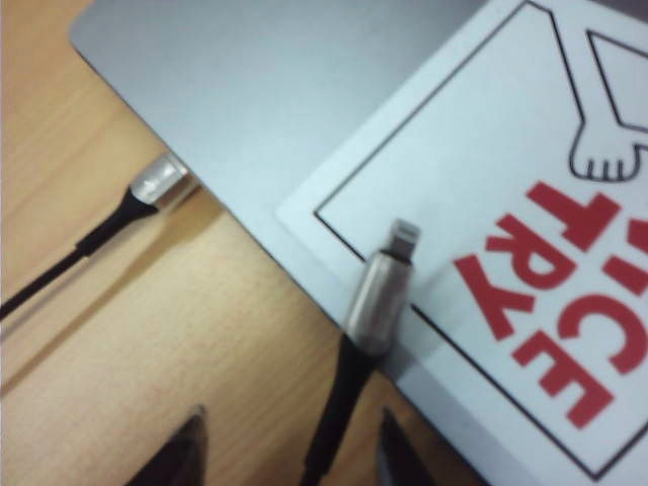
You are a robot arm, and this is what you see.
If I want the jaws centered on the laptop vertically in the wrist view, how far up or down do I go, in mm?
up: 52 millimeters

How far left/right must the TCP travel to sit in line with the laptop, in mm?
left: 8 millimeters

how far ahead of the gripper tips is the laptop along its axis
Give it in mm.
roughly 70 millimeters

